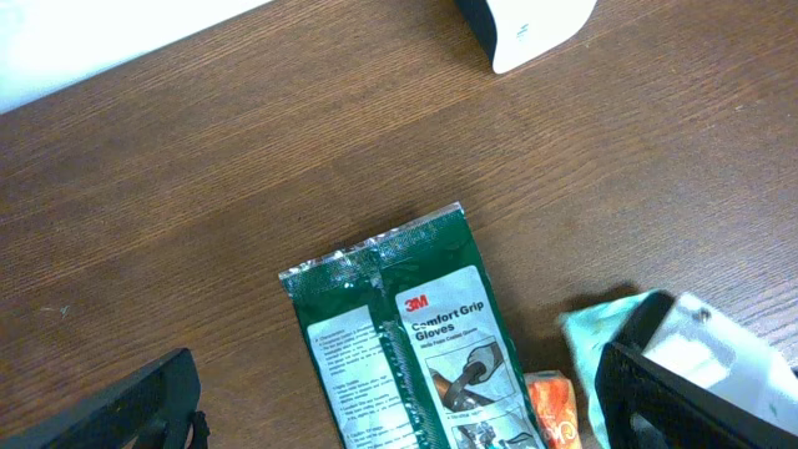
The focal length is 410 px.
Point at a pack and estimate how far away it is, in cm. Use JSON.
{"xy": [405, 334], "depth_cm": 27.5}
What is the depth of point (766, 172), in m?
0.318
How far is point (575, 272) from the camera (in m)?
0.307
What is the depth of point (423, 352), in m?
0.271
